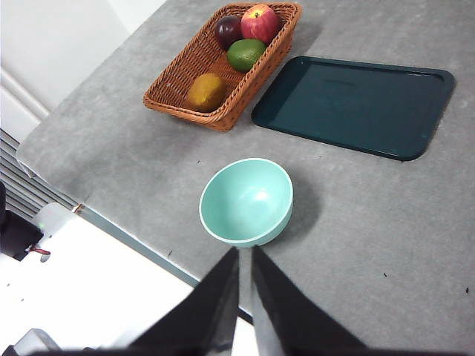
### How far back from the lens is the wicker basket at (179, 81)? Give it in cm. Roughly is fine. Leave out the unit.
63

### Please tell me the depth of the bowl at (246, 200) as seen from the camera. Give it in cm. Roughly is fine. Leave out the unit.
47

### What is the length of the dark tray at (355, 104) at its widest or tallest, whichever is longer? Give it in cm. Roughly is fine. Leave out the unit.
27

